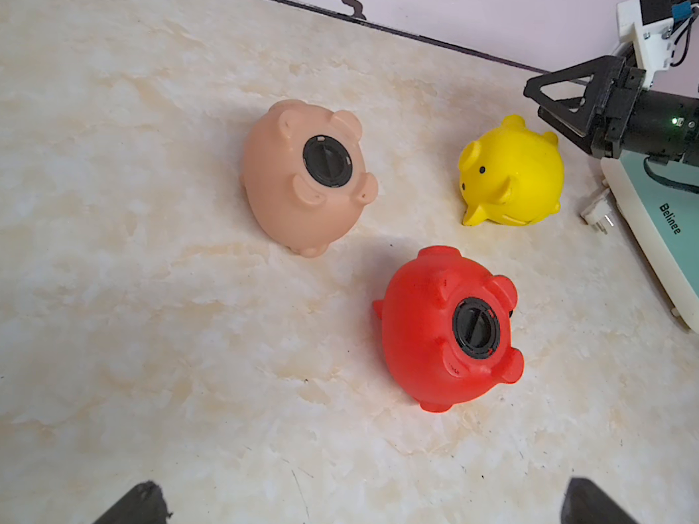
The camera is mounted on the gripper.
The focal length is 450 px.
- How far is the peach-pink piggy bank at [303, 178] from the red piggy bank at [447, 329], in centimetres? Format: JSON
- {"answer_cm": 15.0}
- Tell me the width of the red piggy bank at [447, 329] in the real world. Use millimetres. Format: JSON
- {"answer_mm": 115}
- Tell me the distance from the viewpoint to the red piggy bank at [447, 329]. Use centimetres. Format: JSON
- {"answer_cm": 32.0}
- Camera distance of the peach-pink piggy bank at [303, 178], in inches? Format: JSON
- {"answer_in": 13.2}
